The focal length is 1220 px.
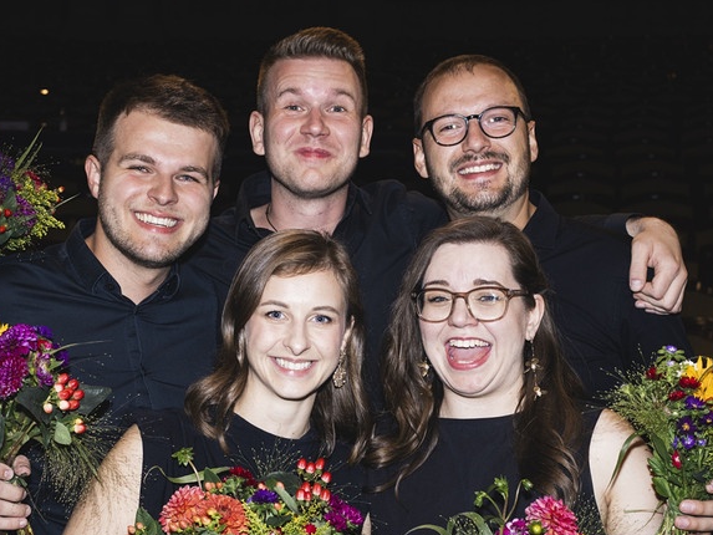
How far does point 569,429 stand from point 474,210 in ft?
2.79

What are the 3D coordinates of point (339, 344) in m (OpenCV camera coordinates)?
(-0.04, 0.18, 2.89)

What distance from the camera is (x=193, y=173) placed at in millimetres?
3263

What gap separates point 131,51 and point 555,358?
17558 mm

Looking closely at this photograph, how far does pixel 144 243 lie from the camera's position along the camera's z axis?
3.17 meters

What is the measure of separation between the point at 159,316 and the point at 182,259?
0.97ft

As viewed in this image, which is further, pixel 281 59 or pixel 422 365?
pixel 281 59

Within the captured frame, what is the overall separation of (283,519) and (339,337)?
66cm

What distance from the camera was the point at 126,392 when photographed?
124 inches

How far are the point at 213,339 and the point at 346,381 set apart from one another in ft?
1.72

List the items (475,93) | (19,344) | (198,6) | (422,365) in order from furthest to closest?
1. (198,6)
2. (475,93)
3. (422,365)
4. (19,344)

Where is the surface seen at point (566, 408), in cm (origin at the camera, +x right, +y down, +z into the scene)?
(49, 33, 287)

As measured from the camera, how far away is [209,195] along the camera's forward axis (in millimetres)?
3294

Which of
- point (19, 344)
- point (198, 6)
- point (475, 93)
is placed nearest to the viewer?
point (19, 344)

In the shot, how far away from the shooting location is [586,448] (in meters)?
2.79

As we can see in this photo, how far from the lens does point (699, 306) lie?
23.3ft

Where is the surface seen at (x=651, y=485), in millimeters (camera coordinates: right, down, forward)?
(648, 480, 2684)

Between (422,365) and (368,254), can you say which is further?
(368,254)

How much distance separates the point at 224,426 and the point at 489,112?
1276mm

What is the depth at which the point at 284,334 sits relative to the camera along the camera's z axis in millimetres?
2836

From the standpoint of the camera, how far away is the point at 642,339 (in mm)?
3353

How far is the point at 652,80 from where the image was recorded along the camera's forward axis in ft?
59.9

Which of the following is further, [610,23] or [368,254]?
[610,23]
